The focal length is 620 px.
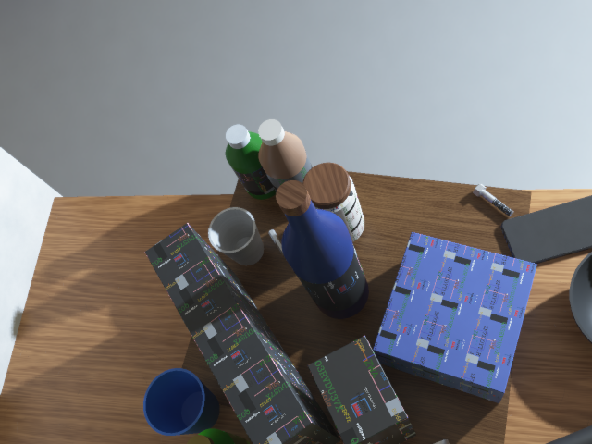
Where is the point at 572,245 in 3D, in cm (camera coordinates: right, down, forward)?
(35.4, 3.0, 79.8)

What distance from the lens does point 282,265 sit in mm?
885

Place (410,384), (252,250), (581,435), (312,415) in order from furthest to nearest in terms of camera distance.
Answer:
(252,250), (410,384), (581,435), (312,415)

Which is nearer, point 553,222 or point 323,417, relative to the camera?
point 323,417

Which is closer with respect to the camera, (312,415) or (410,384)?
(312,415)

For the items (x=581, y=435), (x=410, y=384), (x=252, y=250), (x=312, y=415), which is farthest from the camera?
(x=252, y=250)

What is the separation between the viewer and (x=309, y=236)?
0.633m

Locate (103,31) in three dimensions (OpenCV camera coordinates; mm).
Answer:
(-640, -630, 2064)

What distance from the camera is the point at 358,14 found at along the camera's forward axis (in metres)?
1.855

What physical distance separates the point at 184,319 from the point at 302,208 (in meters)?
0.202

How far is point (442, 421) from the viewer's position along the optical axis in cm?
75.5

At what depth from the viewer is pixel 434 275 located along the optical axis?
0.751m

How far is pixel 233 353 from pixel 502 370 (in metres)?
0.298

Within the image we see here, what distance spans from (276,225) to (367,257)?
14.6cm

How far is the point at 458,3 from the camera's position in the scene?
1790 millimetres

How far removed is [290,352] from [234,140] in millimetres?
293

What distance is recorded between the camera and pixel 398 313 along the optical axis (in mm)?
742

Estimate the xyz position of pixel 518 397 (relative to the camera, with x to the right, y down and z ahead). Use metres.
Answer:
(0.267, 0.211, 0.748)

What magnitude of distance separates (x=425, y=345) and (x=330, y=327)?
15.3 cm

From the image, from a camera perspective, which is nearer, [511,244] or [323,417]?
[323,417]

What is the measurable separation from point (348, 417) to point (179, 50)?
62.28 inches

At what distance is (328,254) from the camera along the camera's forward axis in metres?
0.656

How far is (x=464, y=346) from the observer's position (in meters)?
0.710
